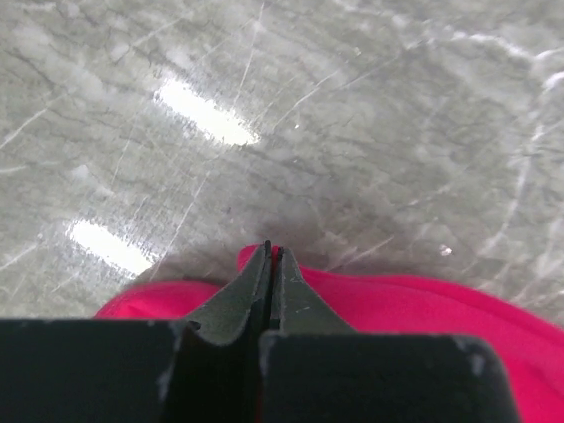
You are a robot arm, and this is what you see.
Prompt: Judging from the image, how far is the surface at (557, 323) from the surface at (536, 189) in cm? No need to be exact.
Response: My estimate is 9 cm.

Prompt: Work out how far the surface at (4, 208) is from the camera's viewpoint. I need it in cm. No need to be exact.
Response: About 20 cm from the camera.

Prompt: Who's closer to the camera, the surface at (557, 323) or the surface at (99, 50)?
Response: The surface at (99, 50), I think.

